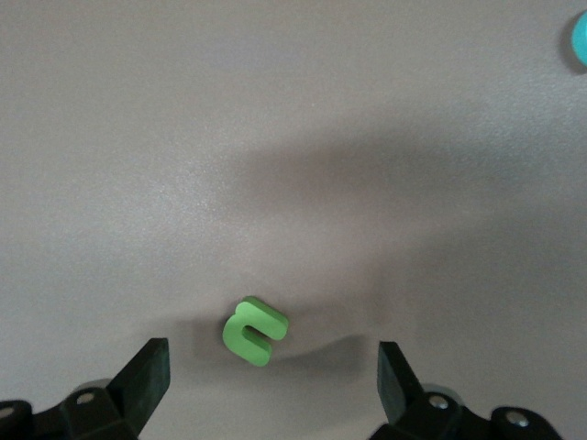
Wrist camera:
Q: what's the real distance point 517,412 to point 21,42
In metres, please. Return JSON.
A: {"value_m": 0.228}
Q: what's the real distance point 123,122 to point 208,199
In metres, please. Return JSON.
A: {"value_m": 0.050}
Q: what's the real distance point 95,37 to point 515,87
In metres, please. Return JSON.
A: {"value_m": 0.177}
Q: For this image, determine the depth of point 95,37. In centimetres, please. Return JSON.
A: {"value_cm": 15.0}
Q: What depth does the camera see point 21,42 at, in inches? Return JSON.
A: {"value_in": 6.0}
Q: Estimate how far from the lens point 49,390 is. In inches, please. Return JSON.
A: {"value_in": 6.6}
